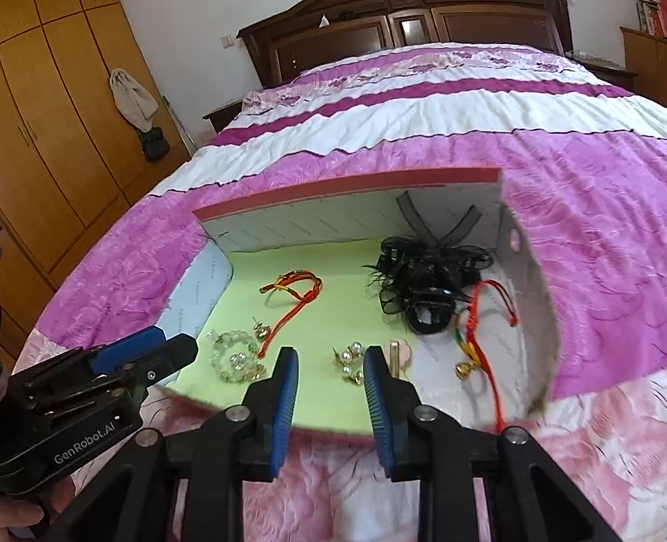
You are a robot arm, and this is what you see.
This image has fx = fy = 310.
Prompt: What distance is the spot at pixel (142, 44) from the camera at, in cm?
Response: I'd estimate 152.6 cm.

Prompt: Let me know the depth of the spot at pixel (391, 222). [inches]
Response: Close to 9.4 in.

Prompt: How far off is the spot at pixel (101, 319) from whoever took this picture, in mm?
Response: Close to 332 mm.

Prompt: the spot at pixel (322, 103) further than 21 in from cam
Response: Yep

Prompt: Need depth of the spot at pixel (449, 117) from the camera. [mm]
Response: Close to 487 mm.

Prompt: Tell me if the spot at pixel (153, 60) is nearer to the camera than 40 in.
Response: Nope

